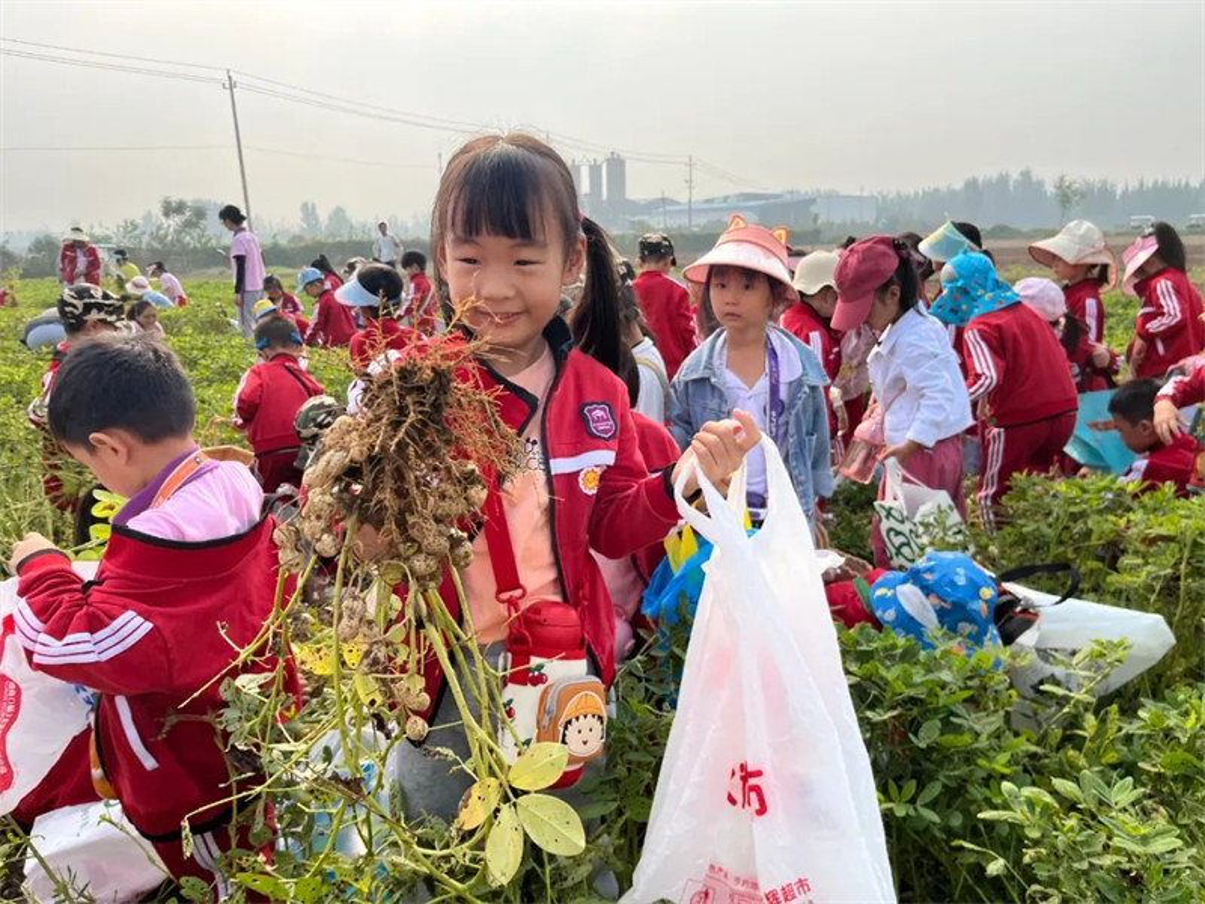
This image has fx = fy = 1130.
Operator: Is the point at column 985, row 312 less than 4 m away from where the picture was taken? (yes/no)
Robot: Yes.
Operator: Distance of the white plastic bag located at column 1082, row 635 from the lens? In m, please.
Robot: 2.15 m.
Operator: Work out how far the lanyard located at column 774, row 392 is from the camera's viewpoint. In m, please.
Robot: 2.53 m.
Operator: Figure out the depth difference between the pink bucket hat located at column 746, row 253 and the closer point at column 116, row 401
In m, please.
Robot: 0.74 m.
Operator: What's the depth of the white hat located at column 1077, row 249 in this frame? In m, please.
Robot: 4.03 m.
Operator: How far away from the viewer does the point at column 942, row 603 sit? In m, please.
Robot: 2.10 m.
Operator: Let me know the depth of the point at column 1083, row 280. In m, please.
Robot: 4.16 m.
